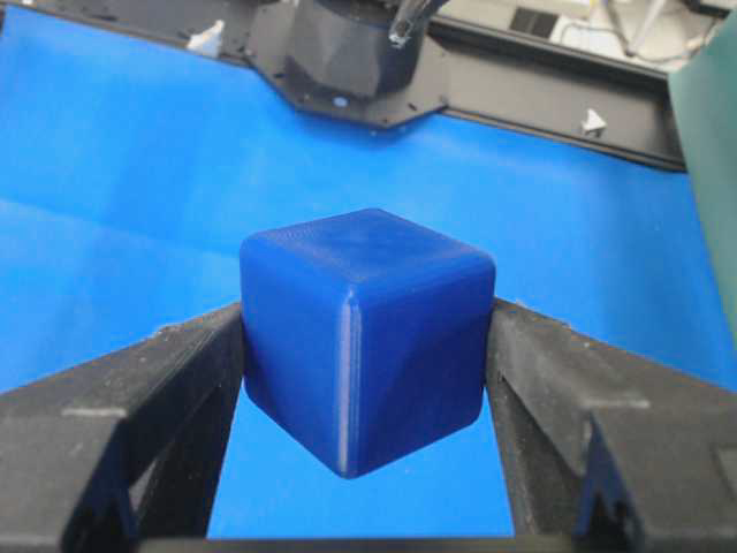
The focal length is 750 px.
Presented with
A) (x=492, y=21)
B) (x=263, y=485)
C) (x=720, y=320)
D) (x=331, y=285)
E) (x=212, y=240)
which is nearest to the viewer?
(x=331, y=285)

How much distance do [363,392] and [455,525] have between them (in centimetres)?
37.2

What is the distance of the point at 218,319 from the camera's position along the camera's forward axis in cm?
13.8

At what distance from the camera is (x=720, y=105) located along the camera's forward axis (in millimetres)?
758

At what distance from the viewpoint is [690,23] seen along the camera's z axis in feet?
8.31

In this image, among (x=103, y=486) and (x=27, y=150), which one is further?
(x=27, y=150)

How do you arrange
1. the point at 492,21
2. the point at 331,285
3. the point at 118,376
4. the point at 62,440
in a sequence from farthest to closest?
the point at 492,21 → the point at 331,285 → the point at 118,376 → the point at 62,440

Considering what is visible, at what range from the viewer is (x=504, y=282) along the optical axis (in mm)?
610

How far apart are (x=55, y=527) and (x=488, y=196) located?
619mm

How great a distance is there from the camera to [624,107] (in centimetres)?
81.9

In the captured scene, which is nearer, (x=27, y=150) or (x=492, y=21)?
(x=27, y=150)

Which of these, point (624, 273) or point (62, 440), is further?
point (624, 273)

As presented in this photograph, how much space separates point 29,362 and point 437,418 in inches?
15.68

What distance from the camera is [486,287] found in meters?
0.14

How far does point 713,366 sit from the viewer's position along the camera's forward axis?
606mm

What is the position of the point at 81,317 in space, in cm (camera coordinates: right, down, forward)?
(-18.9, 2.1, 50.0)

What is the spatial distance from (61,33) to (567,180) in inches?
18.98

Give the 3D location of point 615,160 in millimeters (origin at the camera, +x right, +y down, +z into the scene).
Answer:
(252, -125, 747)

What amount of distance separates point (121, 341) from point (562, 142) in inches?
18.43

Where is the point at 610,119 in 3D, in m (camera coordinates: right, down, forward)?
(0.264, -0.178, 0.797)

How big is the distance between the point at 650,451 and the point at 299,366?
0.07 metres

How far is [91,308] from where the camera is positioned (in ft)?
1.66

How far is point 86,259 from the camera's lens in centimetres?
53.0
